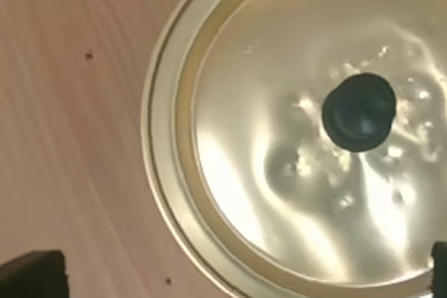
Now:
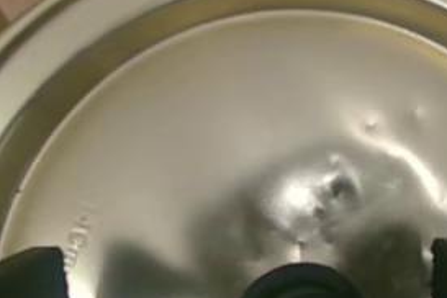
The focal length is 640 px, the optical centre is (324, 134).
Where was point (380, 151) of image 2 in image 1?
[411, 38]
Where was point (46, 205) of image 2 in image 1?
[233, 42]
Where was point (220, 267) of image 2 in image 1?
[319, 82]
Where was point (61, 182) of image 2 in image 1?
[242, 32]
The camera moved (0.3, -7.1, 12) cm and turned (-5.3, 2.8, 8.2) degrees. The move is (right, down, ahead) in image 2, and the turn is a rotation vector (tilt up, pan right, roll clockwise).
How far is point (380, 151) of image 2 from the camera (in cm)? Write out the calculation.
In image 1: (411, 38)
Lens distortion: small
With the camera's turn undone = (411, 38) rotated by (5.3, -2.8, -8.2) degrees = (362, -32)
Disparity in y = -32 − 151 = -183 px
Pixels from centre = -32 − 134 = -166 px
Depth = (focal length × move down − pixels from centre × move ahead) / disparity = (640 × (-7.1) − (-166) × 12) / (-183) = (-4544 − (-1992)) / (-183) = -2552 / (-183) = 13.9 cm
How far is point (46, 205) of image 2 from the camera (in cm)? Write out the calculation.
In image 1: (233, 42)
Lens distortion: small
With the camera's turn undone = (233, 42) rotated by (5.3, -2.8, -8.2) degrees = (182, -4)
Disparity in y = -4 − 205 = -209 px
Pixels from centre = -4 − 134 = -138 px
Depth = (focal length × move down − pixels from centre × move ahead) / disparity = (640 × (-7.1) − (-138) × 12) / (-209) = (-4544 − (-1656)) / (-209) = -2888 / (-209) = 13.8 cm
